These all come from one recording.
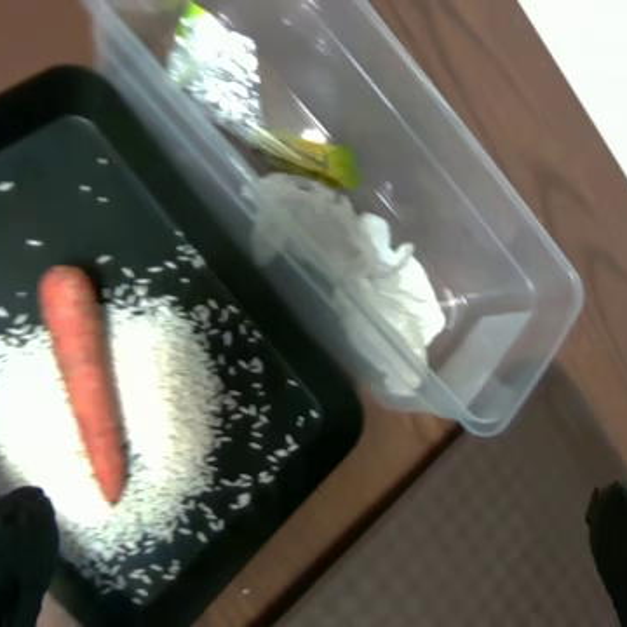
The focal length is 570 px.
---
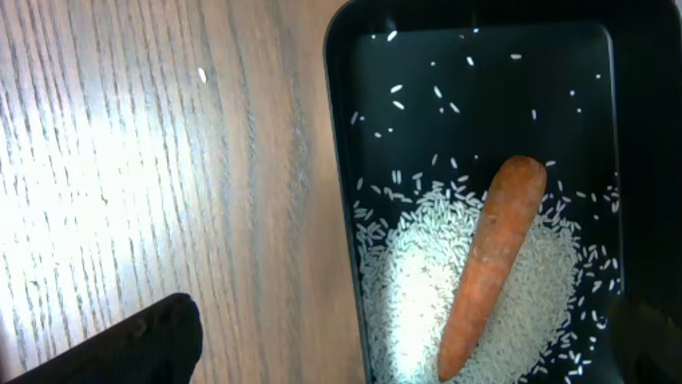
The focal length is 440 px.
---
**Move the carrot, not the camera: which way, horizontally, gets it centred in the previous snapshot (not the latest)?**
right

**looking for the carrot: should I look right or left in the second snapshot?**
right

